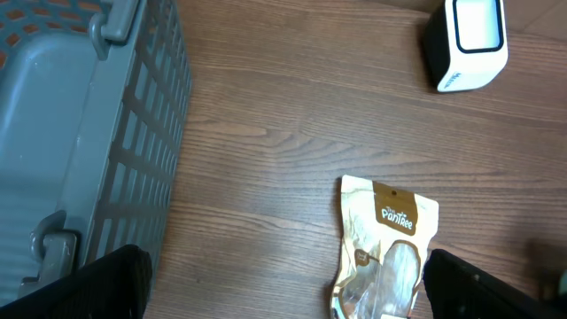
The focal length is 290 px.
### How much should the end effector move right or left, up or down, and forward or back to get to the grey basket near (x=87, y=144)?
103 mm to the left, 14 mm up, 66 mm forward

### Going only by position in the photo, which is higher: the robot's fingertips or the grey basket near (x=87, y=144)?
The grey basket near (x=87, y=144)

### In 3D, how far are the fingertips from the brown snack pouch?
About 311 mm

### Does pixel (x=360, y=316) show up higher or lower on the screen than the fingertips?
Lower

